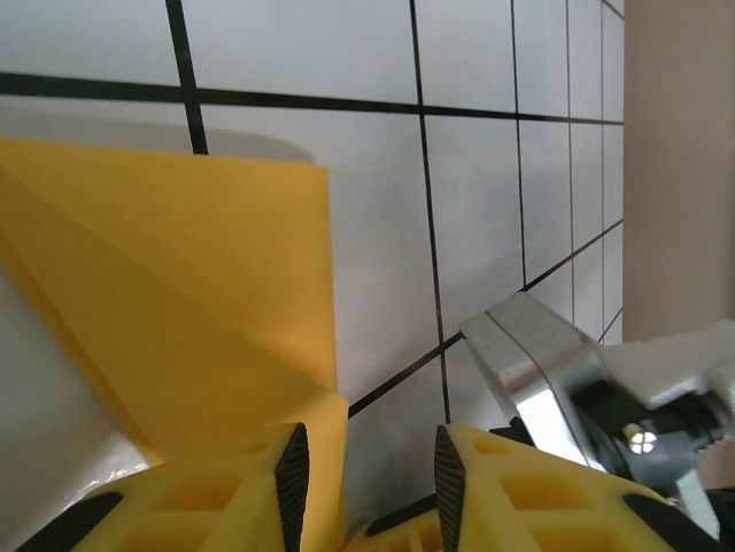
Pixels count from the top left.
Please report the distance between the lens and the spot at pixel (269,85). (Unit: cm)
around 12.2 cm
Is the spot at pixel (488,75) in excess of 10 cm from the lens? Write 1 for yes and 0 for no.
1
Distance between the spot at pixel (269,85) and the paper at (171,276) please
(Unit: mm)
around 59 mm
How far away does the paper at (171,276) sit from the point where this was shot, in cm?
around 10.0 cm
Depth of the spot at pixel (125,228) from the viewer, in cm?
around 9.1 cm
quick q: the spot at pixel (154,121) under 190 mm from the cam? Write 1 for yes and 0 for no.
1
